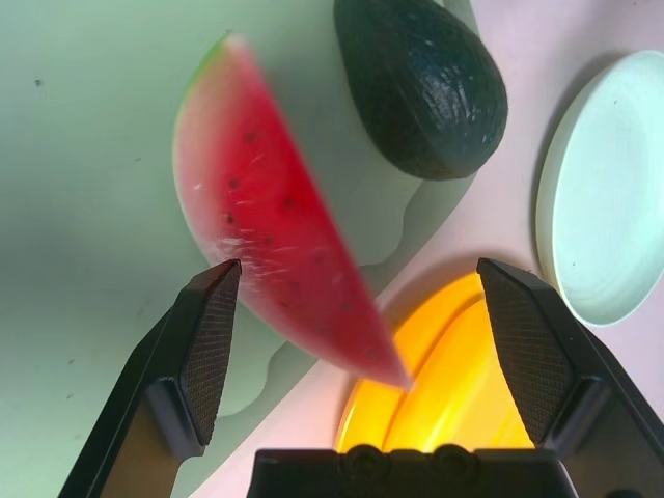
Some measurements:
From where the picture was taken, the surface at <390, 467> is about 6.2 centimetres away.
The surface at <532, 297> sits deeper in the scene than the surface at <129, 471>, by 3.2 centimetres.
The surface at <126, 193> has a depth from the camera of 15.9 centimetres.
The z-distance from the camera to the surface at <289, 131> is 18.3 centimetres.
The segment joining the surface at <126, 193> and the surface at <129, 471> has a length of 11.9 centimetres.
The surface at <118, 276> appears at a camera distance of 16.3 centimetres.
